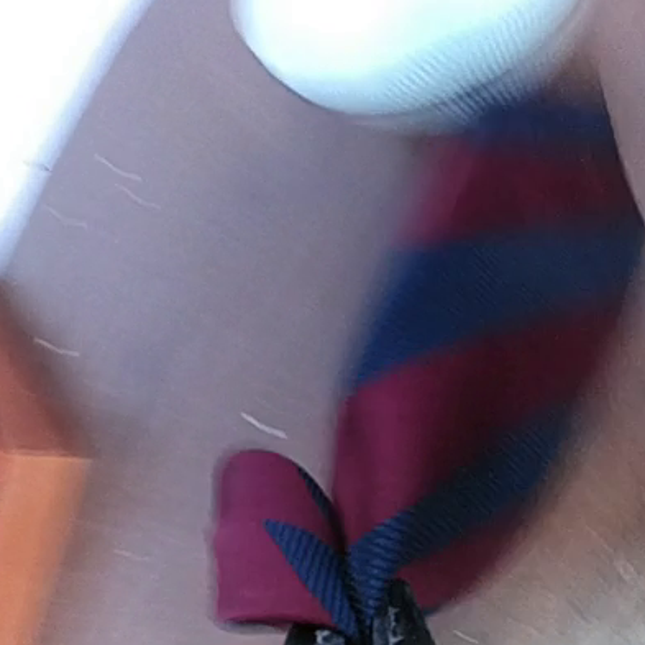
Query: relative position of the striped fabric at (x=514, y=263) wrt fingertips in gripper coords
Result: right 1.8 inches, then up 1.4 inches, then forward 3.4 inches
